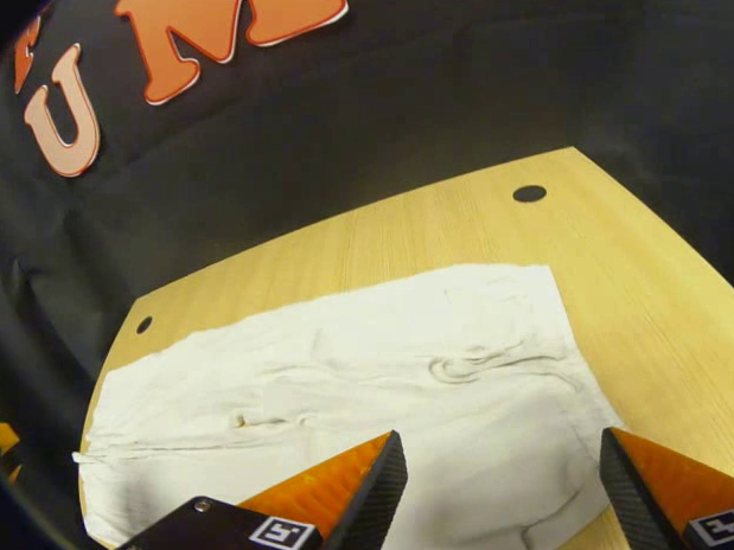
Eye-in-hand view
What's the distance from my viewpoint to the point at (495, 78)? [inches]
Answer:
I'd say 18.4in.
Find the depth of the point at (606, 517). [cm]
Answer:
The camera is 18.0cm from the point at (606, 517).
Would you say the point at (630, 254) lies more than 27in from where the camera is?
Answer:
no
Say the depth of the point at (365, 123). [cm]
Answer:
It's roughly 54.6cm from the lens.
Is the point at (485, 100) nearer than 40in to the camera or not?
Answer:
yes
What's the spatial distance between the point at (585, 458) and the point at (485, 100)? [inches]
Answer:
About 21.5in apart.
